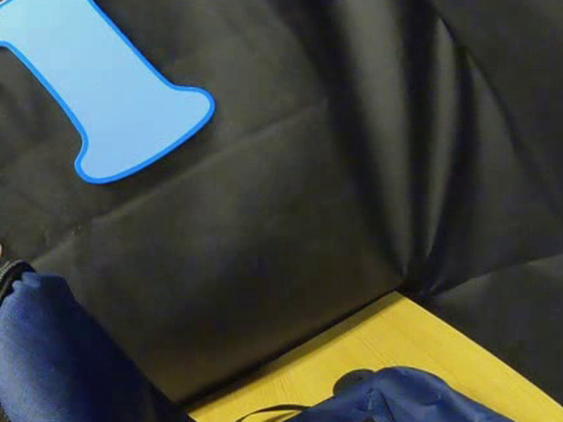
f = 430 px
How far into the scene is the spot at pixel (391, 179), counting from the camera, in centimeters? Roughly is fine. 56 cm
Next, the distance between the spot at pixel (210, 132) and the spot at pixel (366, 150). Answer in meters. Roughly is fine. 0.20 m
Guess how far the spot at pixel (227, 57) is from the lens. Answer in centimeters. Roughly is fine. 47 cm
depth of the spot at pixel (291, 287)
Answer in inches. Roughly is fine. 21 in
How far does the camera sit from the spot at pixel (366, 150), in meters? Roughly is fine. 0.54 m
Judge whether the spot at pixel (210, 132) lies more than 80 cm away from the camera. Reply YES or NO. NO
